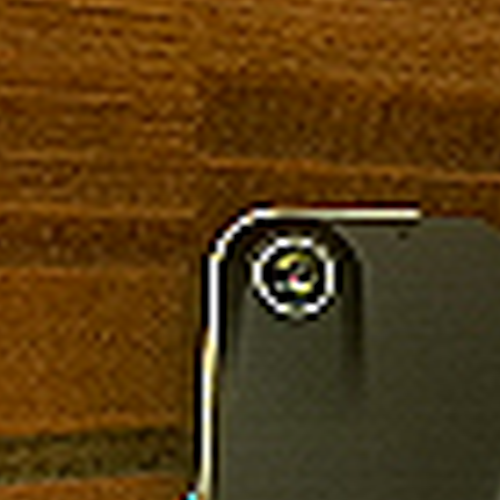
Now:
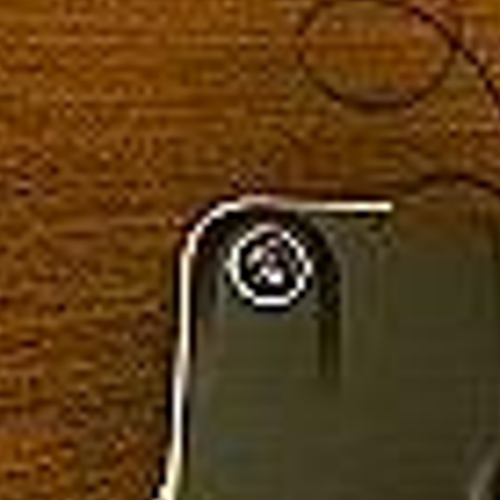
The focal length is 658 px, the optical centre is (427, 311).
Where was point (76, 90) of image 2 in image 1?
out of view
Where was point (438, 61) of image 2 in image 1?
out of view
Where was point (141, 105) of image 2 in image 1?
out of view
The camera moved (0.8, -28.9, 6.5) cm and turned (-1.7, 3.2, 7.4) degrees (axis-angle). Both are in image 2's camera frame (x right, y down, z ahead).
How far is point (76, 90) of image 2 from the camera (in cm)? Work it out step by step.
Same point in image 1: out of view, so can't triangulate
Depth ≈ 65.5 cm
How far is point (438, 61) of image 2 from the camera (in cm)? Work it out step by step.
Same point in image 1: out of view, so can't triangulate
Depth ≈ 80.0 cm
